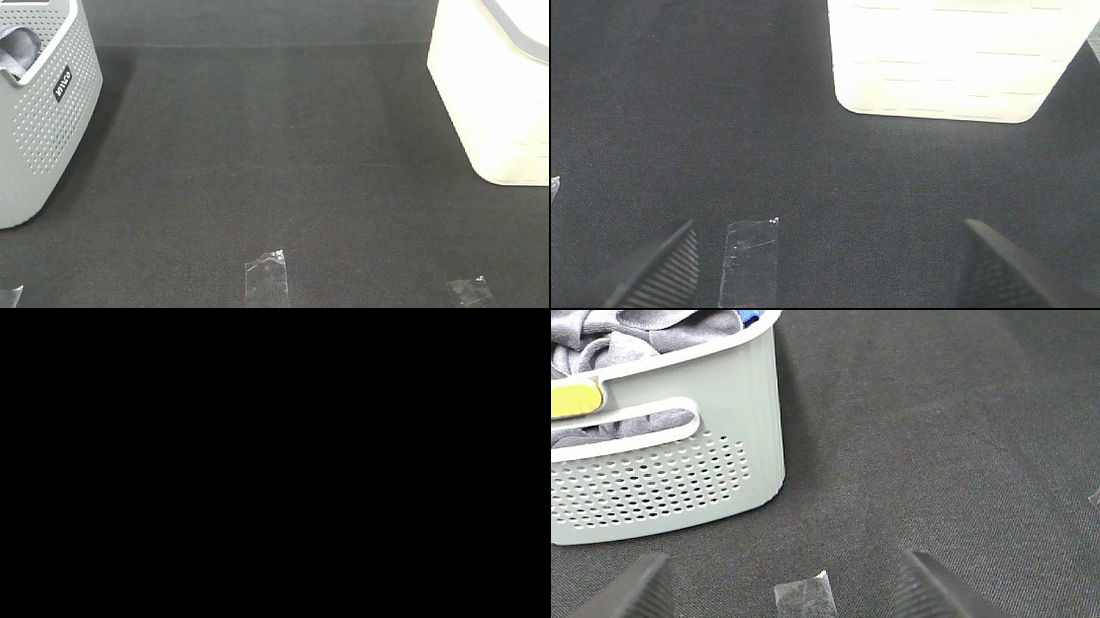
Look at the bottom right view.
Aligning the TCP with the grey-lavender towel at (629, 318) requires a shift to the left.
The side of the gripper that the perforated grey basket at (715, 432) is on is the left.
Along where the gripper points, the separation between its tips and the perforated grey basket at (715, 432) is 23.2 cm.
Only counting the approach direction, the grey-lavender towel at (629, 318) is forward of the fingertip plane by 37.7 cm.
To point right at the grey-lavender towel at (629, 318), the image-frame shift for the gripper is up.
